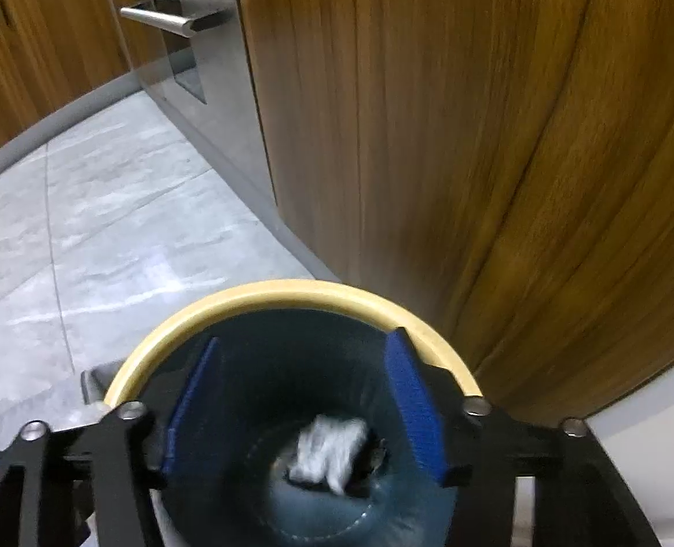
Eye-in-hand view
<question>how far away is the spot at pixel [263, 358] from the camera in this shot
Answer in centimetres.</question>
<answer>29.1 centimetres</answer>
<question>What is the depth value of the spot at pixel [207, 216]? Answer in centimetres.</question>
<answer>67.5 centimetres</answer>
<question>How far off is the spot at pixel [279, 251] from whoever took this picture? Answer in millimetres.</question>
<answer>617 millimetres</answer>
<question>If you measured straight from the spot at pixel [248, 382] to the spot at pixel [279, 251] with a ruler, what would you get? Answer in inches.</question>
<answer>13.6 inches</answer>
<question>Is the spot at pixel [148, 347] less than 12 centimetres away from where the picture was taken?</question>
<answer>no</answer>
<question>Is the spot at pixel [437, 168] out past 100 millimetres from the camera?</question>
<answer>yes</answer>
